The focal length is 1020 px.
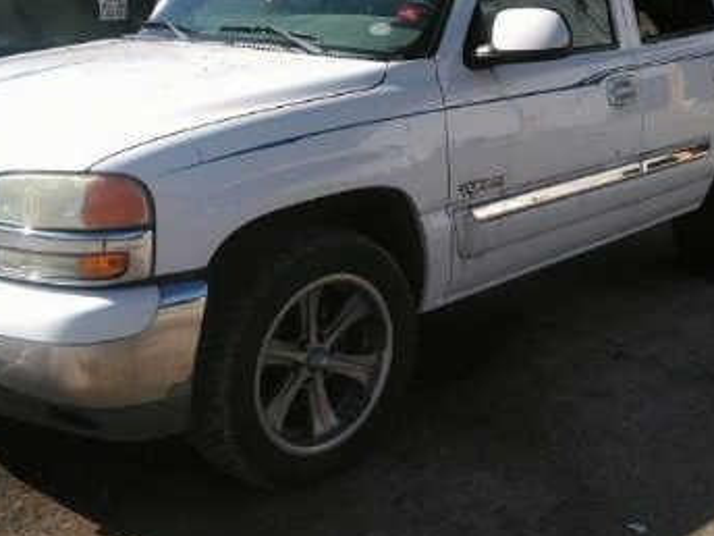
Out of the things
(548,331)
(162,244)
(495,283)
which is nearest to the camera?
(162,244)

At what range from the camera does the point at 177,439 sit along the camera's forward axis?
12.4 ft

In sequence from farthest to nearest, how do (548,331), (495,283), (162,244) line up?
(548,331) > (495,283) > (162,244)

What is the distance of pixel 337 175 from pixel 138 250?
695 millimetres

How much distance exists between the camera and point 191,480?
3458 millimetres

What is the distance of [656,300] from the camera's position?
5.14m

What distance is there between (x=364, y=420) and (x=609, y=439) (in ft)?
2.96

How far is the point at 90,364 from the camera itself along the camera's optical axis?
268cm

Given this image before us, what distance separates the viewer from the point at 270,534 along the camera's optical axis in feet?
10.2

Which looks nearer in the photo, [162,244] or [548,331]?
[162,244]

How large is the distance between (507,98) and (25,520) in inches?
83.6

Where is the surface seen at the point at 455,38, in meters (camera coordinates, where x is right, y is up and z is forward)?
(0.35, 0.80, 3.52)

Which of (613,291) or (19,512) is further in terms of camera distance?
(613,291)

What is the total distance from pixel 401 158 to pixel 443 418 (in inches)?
42.4

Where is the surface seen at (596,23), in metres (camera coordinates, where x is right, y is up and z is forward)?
(1.00, 1.02, 4.15)

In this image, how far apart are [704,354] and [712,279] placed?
1.16 meters

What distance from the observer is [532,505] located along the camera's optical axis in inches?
126

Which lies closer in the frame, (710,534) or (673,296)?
(710,534)

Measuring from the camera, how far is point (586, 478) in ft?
11.1

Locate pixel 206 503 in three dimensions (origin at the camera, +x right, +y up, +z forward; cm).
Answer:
(-47, -74, 330)

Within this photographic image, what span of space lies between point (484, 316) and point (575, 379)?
845 millimetres

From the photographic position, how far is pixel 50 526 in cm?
319

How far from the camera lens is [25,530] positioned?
316 centimetres
